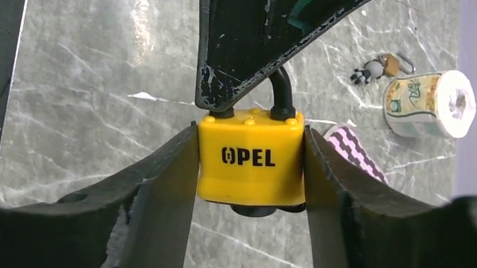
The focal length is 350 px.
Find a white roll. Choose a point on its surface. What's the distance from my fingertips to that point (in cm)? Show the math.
Where the fingertips would meet: pixel (249, 136), depth: about 14.9 cm
White roll: pixel (434, 104), depth: about 48.0 cm
Ahead = object depth - fingertip depth = 48.0 - 14.9 = 33.1 cm
Right of the fingertips: about 24.6 cm
Down from the fingertips: about -0.4 cm
Distance = sqrt(ahead^2 + right^2 + down^2) = sqrt(33.1^2 + 24.6^2 + (-0.4)^2) = 41.2 cm
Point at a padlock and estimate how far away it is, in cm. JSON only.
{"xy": [250, 148], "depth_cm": 13.9}
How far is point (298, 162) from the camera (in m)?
0.139
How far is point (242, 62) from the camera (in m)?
0.132
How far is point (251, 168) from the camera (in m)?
0.140
